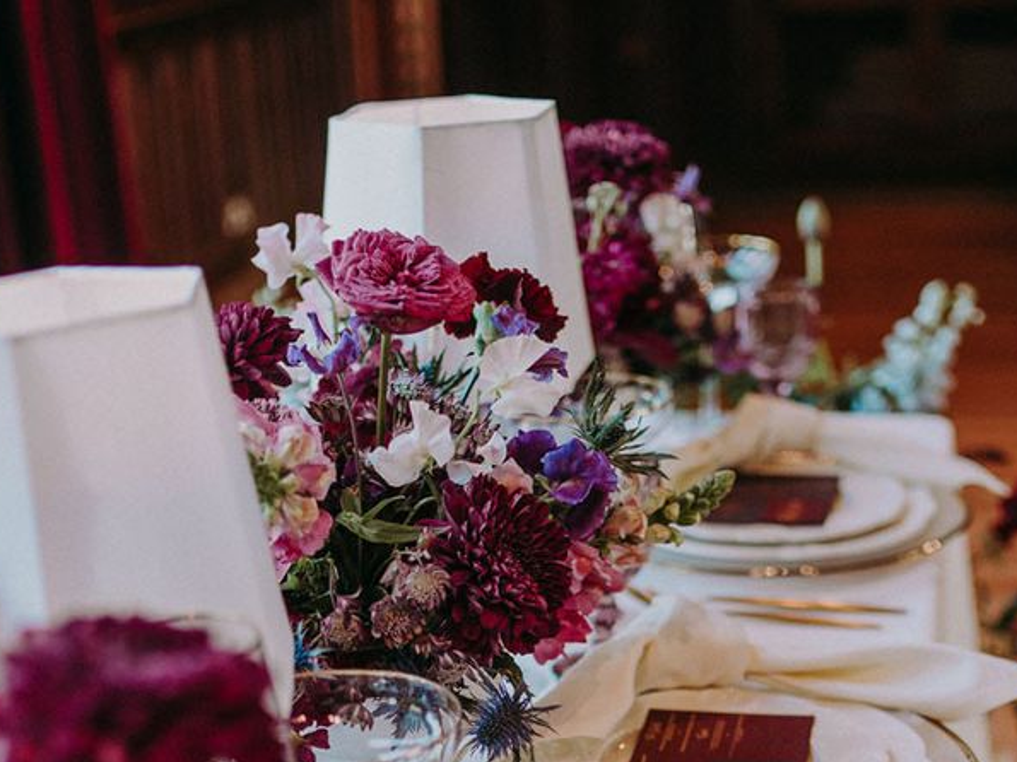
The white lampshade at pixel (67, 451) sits 1.41 metres from the camera.
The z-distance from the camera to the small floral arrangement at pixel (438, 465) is 1.74 metres.
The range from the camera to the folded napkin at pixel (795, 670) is 1.95 metres.
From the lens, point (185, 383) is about 1.44 metres away.
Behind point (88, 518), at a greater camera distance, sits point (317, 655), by 0.35 metres.
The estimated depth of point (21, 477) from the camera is 1.40 metres.
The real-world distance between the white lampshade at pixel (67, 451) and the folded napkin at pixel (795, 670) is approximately 0.71 metres.
